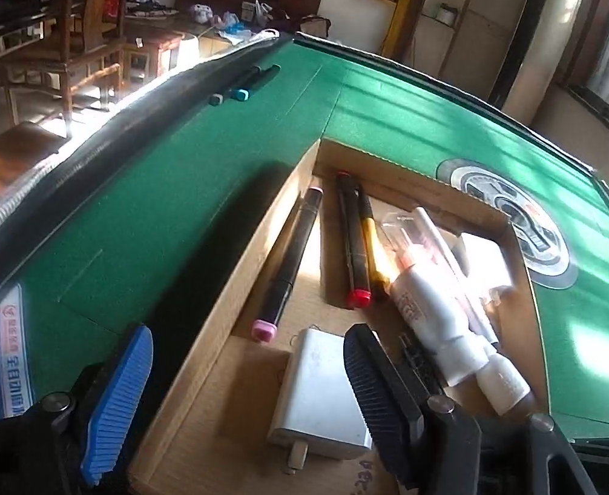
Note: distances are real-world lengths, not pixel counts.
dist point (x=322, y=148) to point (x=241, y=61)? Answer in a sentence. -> The actual distance between point (x=322, y=148) and point (x=241, y=61) is close to 291 millimetres.
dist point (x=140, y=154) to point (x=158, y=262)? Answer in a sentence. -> The actual distance between point (x=140, y=154) and point (x=158, y=262) is close to 128 millimetres.
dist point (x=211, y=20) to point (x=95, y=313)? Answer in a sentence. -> The actual distance between point (x=211, y=20) and point (x=95, y=313) is close to 2566 millimetres.
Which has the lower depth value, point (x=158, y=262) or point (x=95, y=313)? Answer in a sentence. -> Of point (x=158, y=262) and point (x=95, y=313), the lower depth value goes to point (x=95, y=313).
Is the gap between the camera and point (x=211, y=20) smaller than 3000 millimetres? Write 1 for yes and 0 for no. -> 1
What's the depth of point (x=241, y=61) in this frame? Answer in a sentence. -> The image puts point (x=241, y=61) at a depth of 513 millimetres.
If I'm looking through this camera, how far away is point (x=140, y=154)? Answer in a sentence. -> From the viewpoint of this photo, point (x=140, y=154) is 298 millimetres away.
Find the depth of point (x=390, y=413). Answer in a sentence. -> The depth of point (x=390, y=413) is 79 millimetres.
